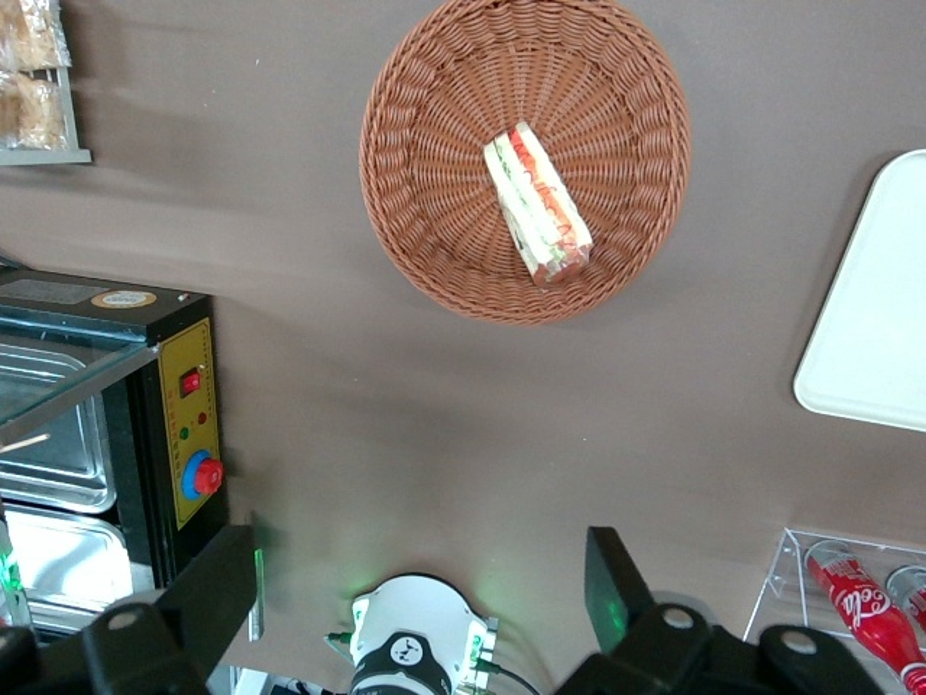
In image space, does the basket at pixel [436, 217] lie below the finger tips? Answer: no
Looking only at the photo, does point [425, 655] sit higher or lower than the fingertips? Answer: lower
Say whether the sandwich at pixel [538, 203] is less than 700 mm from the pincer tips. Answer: yes
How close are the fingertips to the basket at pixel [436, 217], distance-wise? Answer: around 447 mm
